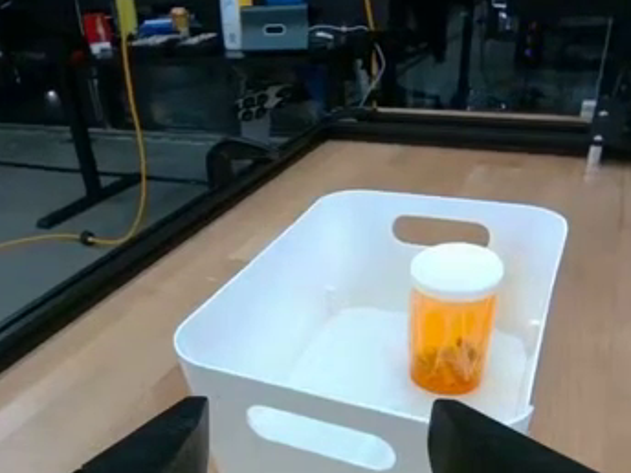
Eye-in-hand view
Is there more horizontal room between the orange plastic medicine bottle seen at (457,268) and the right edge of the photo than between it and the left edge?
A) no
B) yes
A
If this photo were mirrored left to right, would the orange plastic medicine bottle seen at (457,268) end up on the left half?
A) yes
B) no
A
